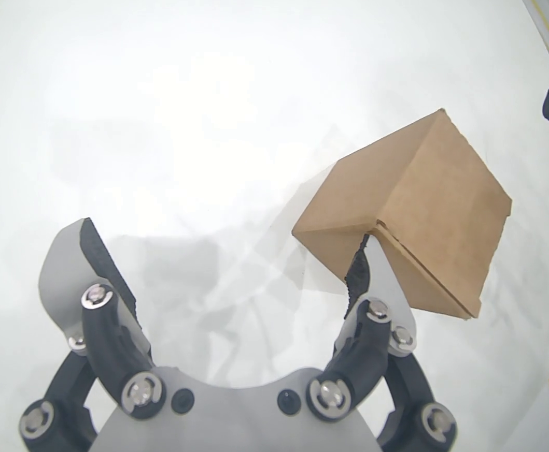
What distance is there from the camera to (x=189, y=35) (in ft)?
0.56

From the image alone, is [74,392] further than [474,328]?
No

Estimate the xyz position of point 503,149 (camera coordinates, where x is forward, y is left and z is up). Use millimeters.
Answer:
(319, -277, 93)

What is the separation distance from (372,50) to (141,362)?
303mm

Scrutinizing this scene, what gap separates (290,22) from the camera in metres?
0.21

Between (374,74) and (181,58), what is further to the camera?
(374,74)

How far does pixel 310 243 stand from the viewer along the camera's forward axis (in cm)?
17.9

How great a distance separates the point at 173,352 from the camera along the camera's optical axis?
0.476 feet

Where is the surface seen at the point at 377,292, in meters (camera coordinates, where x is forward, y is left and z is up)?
(0.094, -0.037, -0.024)

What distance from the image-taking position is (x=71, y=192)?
129 mm

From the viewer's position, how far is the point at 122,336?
0.07 meters

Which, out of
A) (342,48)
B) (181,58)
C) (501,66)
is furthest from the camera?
(501,66)

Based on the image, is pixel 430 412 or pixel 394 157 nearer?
pixel 430 412

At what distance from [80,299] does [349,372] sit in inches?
3.14

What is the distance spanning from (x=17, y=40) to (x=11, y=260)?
0.454ft

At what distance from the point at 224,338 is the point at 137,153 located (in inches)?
5.23

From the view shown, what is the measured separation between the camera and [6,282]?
111mm

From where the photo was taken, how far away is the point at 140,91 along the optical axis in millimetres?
151

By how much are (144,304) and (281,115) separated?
0.17 metres

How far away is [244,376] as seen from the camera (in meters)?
0.16

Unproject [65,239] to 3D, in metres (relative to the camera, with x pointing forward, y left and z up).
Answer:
(0.074, 0.071, -0.005)

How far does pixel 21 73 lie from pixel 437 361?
0.39 m

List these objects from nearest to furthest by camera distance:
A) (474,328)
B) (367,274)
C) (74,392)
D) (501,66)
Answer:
(74,392)
(367,274)
(474,328)
(501,66)
